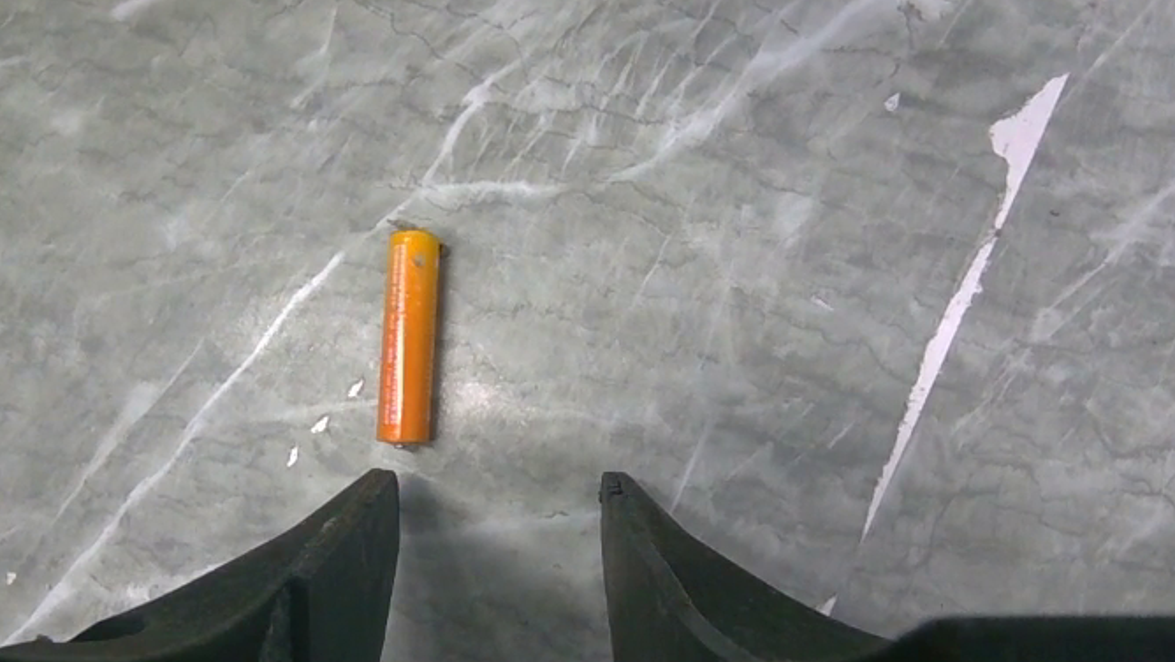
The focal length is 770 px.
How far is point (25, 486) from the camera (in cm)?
16.4
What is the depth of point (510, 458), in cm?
15.6
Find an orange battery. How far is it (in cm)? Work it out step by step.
Position in the image: (408, 330)
Edge pixels: (402, 444), (415, 230)
Apparent span = sqrt((415 - 402)^2 + (444 - 230)^2) = 214 px
Physical span ≈ 4.3 cm
Distance from the camera = focal length * physical span / apparent span = 770 * 4.3 / 214 = 15.5 cm
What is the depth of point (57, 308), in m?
0.167
